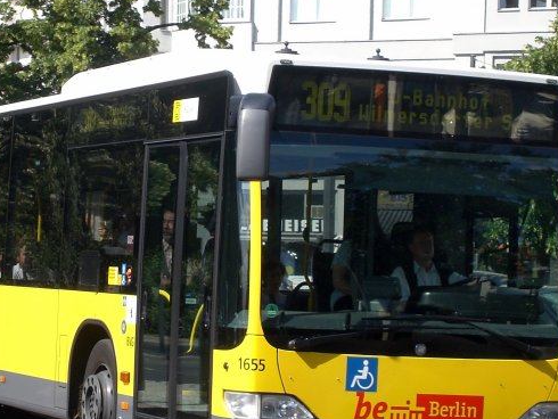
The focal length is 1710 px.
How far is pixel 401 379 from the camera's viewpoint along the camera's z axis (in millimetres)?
11336

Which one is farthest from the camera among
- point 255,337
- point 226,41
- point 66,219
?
point 226,41

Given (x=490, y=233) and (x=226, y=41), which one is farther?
(x=226, y=41)

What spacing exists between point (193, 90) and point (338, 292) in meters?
1.93

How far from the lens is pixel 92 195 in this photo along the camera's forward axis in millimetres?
13643

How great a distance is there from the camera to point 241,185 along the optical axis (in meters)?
11.3

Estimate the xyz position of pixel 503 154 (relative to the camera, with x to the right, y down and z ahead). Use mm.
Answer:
(1549, -381, 11911)

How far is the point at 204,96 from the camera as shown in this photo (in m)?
11.9

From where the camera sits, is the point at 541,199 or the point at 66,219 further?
the point at 66,219

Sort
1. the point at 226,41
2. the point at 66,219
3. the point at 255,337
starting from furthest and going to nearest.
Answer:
the point at 226,41 → the point at 66,219 → the point at 255,337

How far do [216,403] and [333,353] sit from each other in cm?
84

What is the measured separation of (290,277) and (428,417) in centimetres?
136

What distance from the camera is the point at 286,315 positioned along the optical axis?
437 inches

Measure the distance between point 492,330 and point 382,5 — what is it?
35.7 metres

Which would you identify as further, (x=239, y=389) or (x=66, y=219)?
(x=66, y=219)

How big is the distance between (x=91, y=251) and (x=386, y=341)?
3201mm

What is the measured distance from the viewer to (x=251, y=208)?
11.1m

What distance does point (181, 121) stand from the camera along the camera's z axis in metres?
12.2

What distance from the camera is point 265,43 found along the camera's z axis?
4693cm

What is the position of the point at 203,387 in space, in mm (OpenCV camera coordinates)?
(-509, 1198, 11472)

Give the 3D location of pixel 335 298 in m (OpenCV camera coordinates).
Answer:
(0.37, 0.58, 11.17)

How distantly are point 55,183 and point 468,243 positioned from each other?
431 cm

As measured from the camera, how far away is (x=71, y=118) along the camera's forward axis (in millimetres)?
14313
